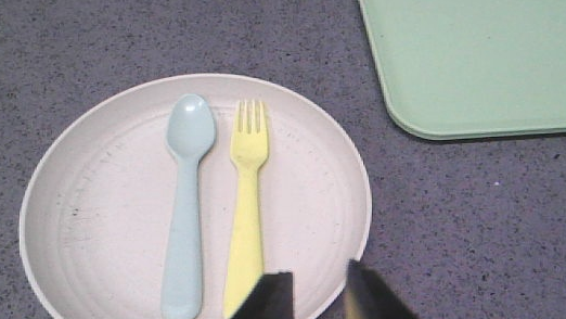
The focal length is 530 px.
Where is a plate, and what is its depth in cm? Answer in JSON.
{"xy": [95, 212], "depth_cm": 32.9}
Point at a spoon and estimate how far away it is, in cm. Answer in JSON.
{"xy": [192, 124], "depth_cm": 36.2}
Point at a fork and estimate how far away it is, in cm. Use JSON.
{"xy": [249, 129], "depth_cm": 36.7}
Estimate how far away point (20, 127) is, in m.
0.366
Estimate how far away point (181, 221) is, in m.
0.320
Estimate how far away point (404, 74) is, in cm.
41.3
